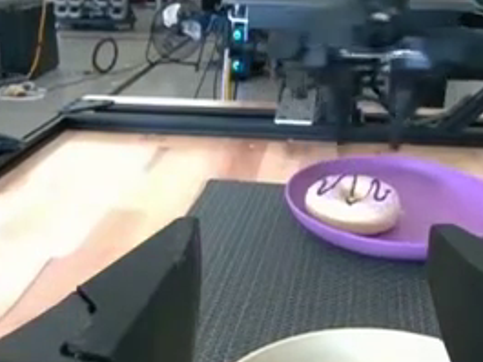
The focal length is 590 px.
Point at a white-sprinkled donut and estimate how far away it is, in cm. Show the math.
Location: (350, 201)
Edges: (305, 204), (400, 204)
Span in pixels = 400 − 305 = 95 px
Actual span ≈ 8.1 cm
Depth = focal length × actual span ÷ span in pixels = 590 × 8.1 ÷ 95 = 50.3 cm
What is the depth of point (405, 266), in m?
0.445
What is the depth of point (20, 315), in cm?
39.2
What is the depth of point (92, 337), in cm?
6.3
